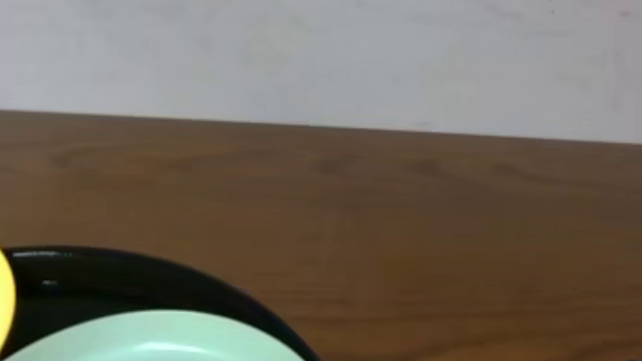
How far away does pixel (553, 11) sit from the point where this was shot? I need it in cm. It's roughly 57.1 cm from the lens.
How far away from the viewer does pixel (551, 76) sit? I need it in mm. Looks like 600 mm.
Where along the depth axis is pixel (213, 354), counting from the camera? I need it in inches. 12.1 in from the camera.
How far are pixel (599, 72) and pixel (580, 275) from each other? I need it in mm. The distance is about 266 mm.
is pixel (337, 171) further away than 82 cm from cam no
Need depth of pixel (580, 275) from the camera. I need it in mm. About 422 mm.
